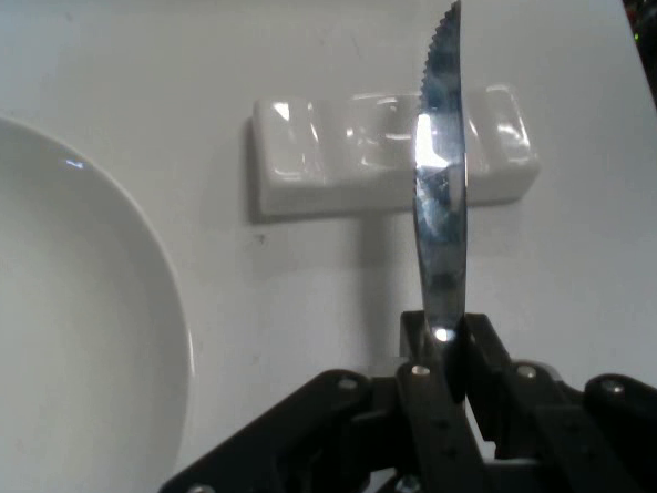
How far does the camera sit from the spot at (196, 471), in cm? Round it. 11 cm from the camera.
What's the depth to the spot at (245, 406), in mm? Looks like 225 mm.
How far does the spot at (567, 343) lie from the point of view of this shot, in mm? Depth: 250 mm.
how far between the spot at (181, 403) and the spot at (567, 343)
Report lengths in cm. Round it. I'd say 14 cm.
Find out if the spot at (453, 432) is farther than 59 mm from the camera yes
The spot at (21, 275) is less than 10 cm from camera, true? no
